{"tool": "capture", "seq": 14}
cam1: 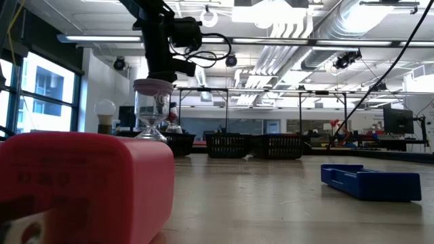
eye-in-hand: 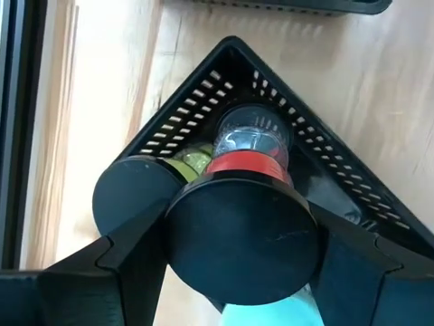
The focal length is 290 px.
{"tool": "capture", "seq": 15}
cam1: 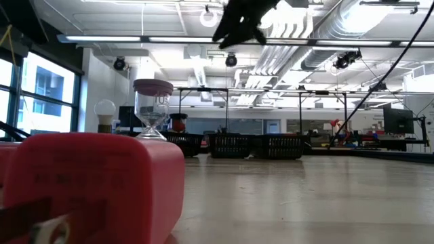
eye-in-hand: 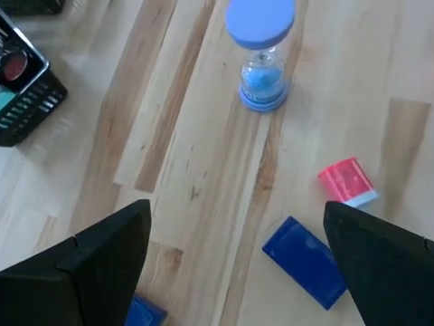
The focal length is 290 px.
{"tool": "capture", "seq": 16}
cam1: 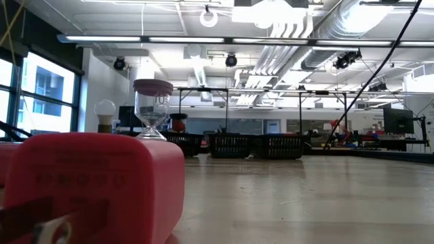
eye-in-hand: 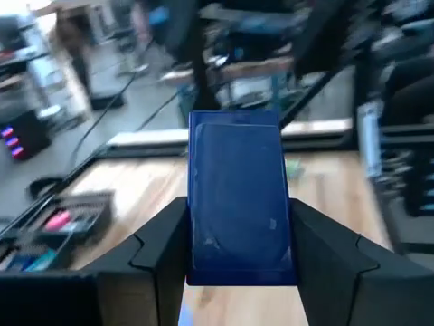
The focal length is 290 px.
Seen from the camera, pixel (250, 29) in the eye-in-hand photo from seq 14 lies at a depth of 18.8 cm.
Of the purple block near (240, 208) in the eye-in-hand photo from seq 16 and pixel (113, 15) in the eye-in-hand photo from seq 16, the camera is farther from pixel (113, 15) in the eye-in-hand photo from seq 16.
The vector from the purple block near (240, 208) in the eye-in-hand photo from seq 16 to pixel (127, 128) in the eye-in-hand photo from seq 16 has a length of 351.2 cm.
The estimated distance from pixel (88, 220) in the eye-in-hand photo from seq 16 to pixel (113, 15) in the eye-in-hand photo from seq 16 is 423.7 cm.
